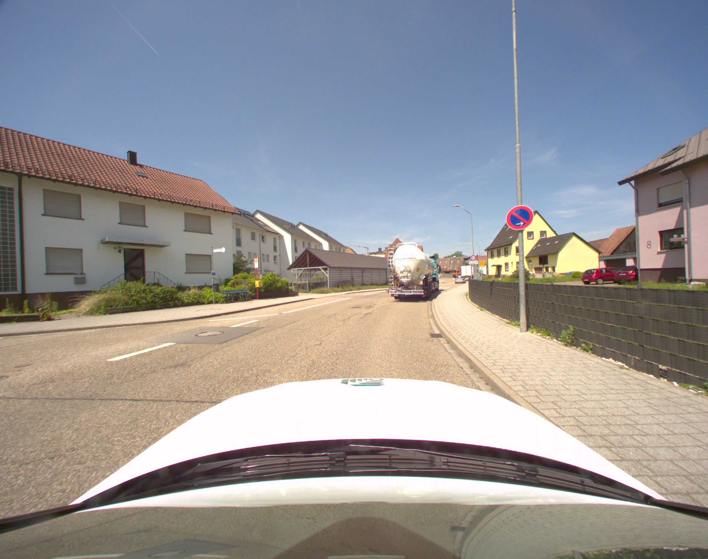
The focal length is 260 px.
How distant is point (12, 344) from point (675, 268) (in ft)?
101

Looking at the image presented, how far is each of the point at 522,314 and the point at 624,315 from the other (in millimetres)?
4764

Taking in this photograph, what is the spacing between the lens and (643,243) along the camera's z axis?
1881cm

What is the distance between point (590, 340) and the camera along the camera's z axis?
15.4 ft

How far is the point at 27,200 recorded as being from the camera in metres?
12.2

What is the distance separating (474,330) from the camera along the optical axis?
707cm

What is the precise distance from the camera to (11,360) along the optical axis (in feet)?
16.8

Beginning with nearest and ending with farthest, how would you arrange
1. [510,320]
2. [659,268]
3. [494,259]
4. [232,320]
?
[510,320] → [232,320] → [659,268] → [494,259]

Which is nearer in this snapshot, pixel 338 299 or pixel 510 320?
pixel 510 320

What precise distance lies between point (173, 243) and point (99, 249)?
11.5 ft

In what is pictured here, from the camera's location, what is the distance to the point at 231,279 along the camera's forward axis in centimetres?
1923

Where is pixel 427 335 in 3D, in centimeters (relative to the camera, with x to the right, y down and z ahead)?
(186, 153, 719)

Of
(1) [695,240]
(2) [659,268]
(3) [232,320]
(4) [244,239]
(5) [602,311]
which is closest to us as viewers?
(5) [602,311]

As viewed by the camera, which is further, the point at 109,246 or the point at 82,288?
the point at 109,246

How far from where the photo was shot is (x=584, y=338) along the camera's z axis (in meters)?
4.85

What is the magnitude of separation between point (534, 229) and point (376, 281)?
106ft

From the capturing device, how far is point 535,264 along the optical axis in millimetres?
46826

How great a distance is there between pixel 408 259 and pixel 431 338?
1037 centimetres

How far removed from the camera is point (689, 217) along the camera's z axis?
1460 centimetres

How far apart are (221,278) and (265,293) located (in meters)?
3.42

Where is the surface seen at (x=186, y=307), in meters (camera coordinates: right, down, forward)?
(-9.04, 1.54, 13.85)

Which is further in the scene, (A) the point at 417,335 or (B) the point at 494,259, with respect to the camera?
(B) the point at 494,259

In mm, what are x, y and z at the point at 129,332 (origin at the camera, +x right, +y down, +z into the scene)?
(-6944, 1635, 8004)
